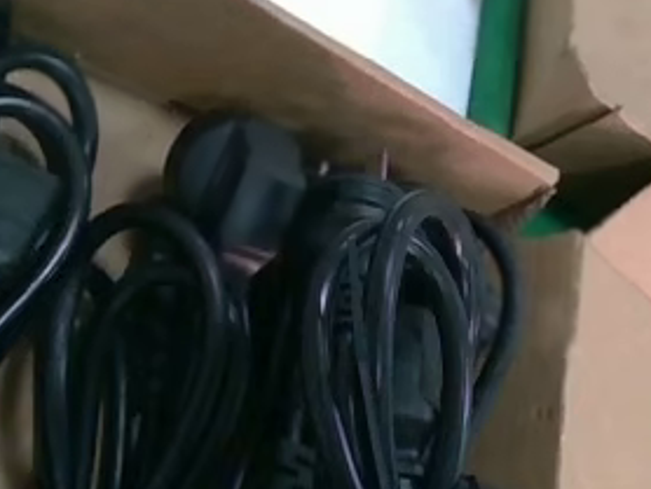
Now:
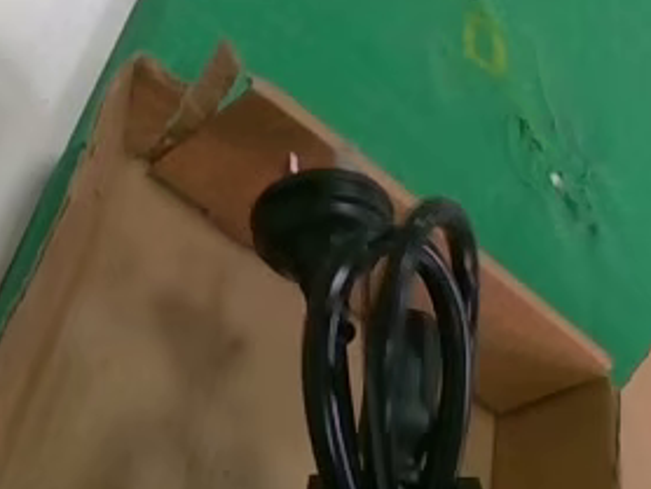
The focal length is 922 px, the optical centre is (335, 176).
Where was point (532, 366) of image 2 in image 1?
out of view
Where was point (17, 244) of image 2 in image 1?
out of view
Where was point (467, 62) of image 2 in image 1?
out of view
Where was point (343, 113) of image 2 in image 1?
out of view
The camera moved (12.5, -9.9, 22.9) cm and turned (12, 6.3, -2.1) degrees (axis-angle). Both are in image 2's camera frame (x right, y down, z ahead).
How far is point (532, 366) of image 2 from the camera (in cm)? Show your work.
In image 1: out of view, so can't triangulate
Depth by eye ~ 33.1 cm
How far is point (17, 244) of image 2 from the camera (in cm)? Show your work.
In image 1: out of view, so can't triangulate
Depth by eye ~ 25.3 cm
